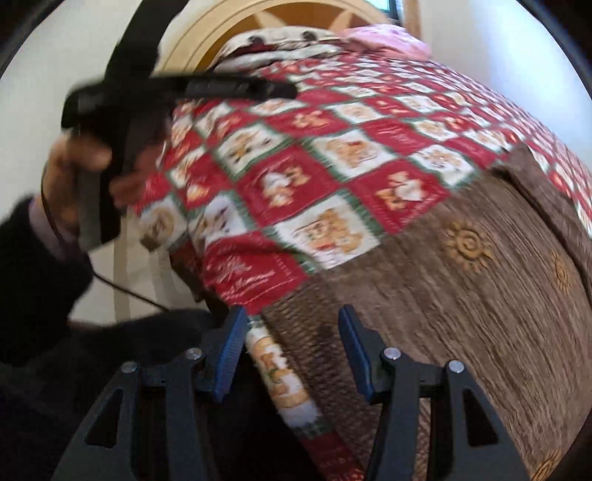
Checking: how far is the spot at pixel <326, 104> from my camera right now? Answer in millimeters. 291 mm
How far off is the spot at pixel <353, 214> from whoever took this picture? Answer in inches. 6.9 in
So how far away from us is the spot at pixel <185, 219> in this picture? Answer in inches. 8.9 in
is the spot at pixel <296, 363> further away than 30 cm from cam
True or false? false
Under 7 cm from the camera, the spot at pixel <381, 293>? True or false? false
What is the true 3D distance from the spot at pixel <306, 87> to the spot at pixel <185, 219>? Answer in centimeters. 34.5 cm
